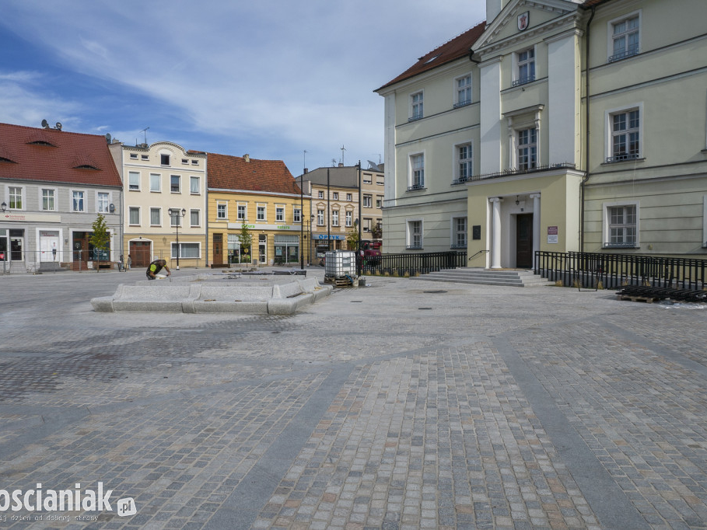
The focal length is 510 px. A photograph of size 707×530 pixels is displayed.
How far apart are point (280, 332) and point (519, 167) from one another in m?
18.9

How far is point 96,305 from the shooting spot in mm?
13664

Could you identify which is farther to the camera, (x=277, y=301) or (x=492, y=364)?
(x=277, y=301)

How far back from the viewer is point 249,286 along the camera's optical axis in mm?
13244

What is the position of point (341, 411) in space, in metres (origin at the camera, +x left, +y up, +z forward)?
(0.12, -1.49, 5.17)

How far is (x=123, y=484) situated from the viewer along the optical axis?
11.9ft

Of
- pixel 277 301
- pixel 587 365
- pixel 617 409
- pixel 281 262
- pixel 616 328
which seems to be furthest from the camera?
pixel 281 262

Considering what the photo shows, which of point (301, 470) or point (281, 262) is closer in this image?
point (301, 470)

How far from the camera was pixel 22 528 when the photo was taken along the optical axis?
3.14 m

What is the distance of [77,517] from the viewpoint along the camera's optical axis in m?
3.22

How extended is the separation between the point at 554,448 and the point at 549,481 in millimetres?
634

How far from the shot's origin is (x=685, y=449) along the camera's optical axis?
4.05 meters

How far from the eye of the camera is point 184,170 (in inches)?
2038

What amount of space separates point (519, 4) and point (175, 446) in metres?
26.0

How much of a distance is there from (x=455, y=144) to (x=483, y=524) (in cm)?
2771

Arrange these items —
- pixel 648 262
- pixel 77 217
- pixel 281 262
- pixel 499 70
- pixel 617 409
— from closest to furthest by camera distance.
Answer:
pixel 617 409, pixel 648 262, pixel 499 70, pixel 77 217, pixel 281 262

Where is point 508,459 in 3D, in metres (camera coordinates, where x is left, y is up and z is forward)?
(-1.22, -1.53, 3.95)

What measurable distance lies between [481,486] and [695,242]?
19.6m

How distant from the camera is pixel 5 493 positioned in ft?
11.6

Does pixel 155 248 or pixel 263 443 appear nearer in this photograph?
pixel 263 443

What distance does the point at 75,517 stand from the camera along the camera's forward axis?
322cm

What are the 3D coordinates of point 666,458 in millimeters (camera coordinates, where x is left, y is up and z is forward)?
(-2434, -1511, 3882)

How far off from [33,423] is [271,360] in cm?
324
